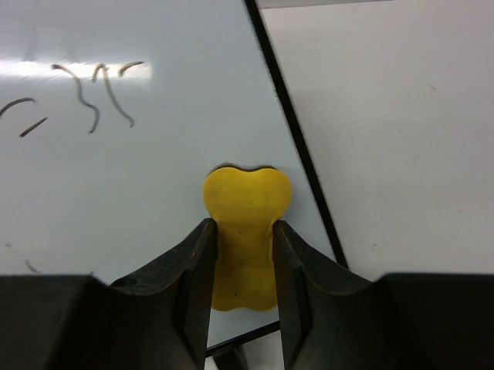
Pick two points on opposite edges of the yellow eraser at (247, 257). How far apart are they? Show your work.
True size: about 6.6 cm
Opposite edges: (247, 170), (247, 307)
Apparent size = 307 - 170 = 137 px
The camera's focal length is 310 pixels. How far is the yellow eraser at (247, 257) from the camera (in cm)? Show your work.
Depth = focal length * true size / apparent size = 310 * 6.6 / 137 = 14.9 cm
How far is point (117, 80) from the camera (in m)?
0.14
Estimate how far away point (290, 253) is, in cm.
9.7
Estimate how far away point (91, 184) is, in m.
0.15
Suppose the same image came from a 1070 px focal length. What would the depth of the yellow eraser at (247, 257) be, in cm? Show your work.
Depth = focal length * true size / apparent size = 1070 * 6.6 / 137 = 51.5 cm
